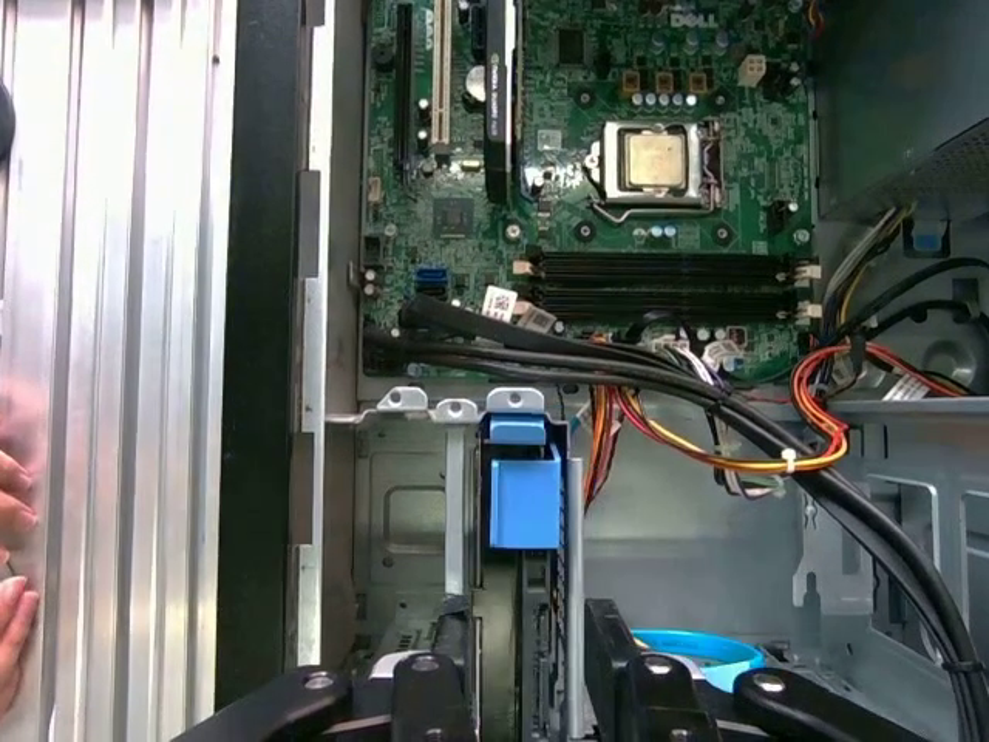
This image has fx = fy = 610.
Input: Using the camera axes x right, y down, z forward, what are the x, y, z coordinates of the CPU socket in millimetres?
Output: [81, -114, 326]
